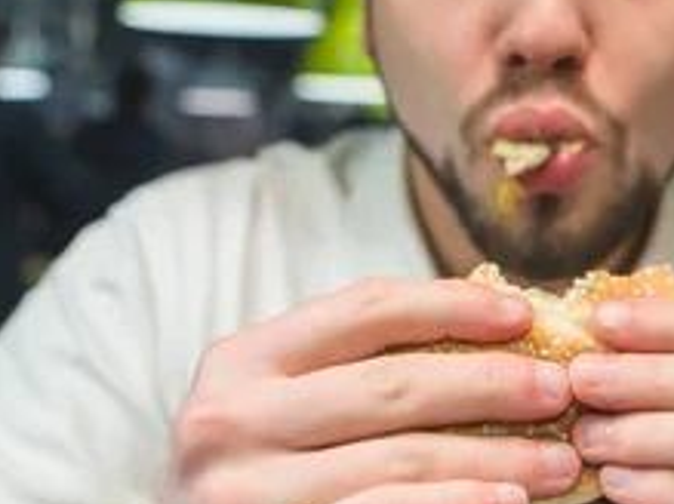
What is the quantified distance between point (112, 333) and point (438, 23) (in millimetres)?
497

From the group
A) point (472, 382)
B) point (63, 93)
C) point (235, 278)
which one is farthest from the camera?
point (63, 93)

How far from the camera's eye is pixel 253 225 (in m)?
1.41

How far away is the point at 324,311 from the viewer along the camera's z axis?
0.78 m

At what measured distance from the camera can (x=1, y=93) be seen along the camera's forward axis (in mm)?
4176

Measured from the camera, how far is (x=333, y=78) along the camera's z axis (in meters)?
4.81

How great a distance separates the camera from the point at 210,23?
4.34 meters

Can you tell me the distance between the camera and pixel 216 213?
4.63 feet

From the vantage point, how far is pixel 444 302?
30.7 inches

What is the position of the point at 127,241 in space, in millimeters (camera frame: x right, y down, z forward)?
(-237, -15, 1398)

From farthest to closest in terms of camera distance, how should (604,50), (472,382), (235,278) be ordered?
(235,278), (604,50), (472,382)

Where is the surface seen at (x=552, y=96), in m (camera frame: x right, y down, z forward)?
(0.21, -0.15, 1.11)

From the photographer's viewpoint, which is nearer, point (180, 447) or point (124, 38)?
point (180, 447)

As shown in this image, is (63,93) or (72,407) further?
(63,93)

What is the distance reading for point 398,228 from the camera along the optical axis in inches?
54.9

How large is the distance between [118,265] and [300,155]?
0.29 metres

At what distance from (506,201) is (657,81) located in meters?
0.20

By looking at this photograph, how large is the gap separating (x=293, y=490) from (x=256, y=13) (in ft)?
11.1

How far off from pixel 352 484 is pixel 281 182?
748mm

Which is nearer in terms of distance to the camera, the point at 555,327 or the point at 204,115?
the point at 555,327

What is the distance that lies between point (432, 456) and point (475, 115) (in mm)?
473

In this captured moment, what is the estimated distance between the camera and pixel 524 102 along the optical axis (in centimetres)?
112

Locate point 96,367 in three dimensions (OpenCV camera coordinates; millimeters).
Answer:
(-251, 121, 1305)
